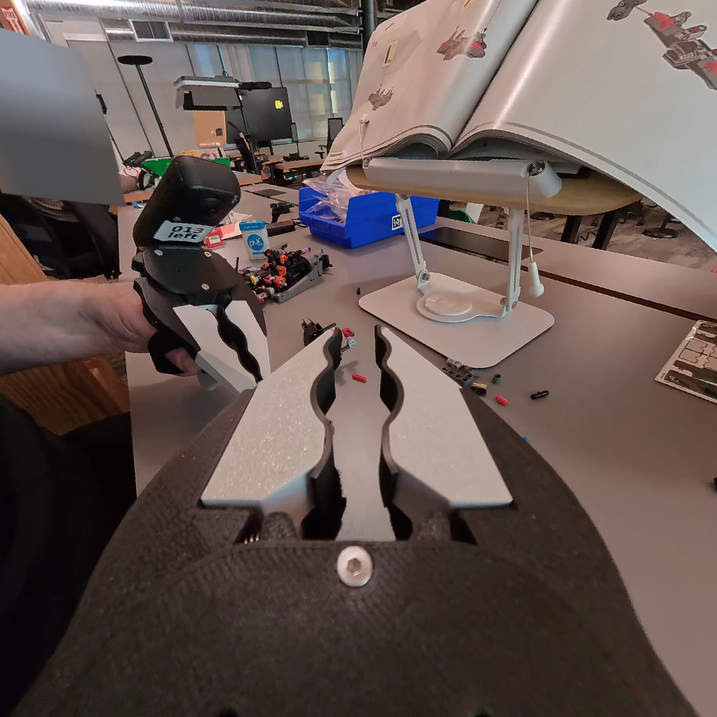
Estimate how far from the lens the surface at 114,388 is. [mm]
706
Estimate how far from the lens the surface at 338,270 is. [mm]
565
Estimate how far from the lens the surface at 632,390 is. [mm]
278
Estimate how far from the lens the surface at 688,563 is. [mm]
172
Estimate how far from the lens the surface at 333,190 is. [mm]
684
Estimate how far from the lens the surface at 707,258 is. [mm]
2265
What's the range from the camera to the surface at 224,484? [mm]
66
